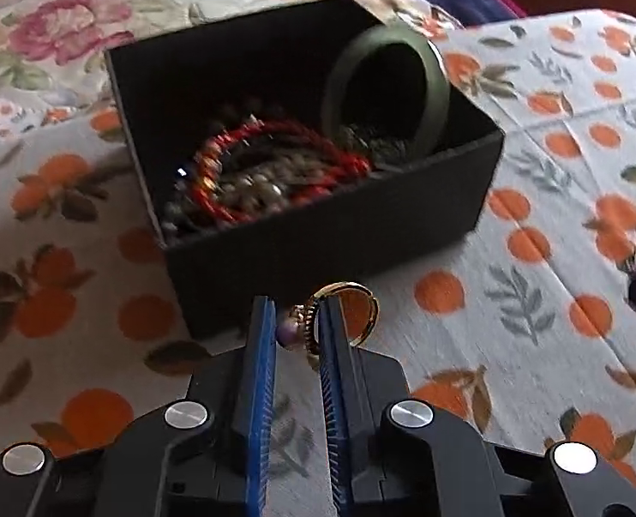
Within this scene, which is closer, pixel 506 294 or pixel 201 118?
pixel 506 294

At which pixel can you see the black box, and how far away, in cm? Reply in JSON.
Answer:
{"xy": [325, 233], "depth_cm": 17.3}

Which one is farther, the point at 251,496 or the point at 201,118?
the point at 201,118

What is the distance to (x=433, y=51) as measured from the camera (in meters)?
0.198

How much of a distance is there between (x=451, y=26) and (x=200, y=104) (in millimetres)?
732

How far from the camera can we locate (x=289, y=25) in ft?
0.792

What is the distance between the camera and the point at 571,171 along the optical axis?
0.820ft

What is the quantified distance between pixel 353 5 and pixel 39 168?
0.603ft

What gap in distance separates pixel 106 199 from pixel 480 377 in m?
0.181

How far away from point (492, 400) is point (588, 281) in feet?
0.244

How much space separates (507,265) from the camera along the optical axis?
214 mm

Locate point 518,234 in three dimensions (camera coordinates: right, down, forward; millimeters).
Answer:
(90, -9, 225)

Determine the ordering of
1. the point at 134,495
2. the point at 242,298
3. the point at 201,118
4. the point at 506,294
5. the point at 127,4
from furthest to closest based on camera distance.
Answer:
the point at 127,4, the point at 201,118, the point at 506,294, the point at 242,298, the point at 134,495

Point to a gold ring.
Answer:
[342,315]

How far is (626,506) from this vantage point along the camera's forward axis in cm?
6.1

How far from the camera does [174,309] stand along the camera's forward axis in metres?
0.200

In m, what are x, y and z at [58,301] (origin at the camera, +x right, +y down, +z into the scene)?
(-0.106, 0.020, 0.199)

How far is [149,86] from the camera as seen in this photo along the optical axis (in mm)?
232

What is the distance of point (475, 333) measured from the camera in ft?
0.641
